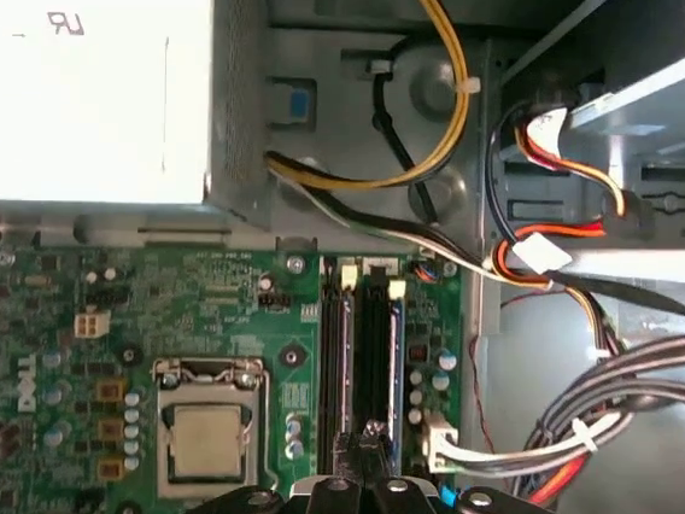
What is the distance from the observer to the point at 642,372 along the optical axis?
6.82 inches

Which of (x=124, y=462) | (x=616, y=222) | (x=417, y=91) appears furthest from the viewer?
(x=417, y=91)

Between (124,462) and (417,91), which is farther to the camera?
(417,91)

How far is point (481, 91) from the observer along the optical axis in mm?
237

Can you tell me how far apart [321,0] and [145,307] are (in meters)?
0.16

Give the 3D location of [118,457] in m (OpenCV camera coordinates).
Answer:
(-0.102, 0.092, 0.213)

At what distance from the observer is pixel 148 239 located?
223mm

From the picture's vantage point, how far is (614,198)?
0.16m

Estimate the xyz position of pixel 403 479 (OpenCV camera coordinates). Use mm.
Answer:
(14, 53, 113)

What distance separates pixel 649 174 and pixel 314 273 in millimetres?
177

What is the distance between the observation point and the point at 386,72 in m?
0.23

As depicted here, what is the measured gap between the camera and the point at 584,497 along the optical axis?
0.26 metres

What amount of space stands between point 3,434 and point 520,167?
27.1 cm

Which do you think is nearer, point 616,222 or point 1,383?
point 616,222

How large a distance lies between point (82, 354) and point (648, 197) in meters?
0.29

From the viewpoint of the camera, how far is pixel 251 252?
223 millimetres

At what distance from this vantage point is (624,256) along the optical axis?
0.445 feet

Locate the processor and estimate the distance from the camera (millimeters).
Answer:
(208, 437), 216 millimeters
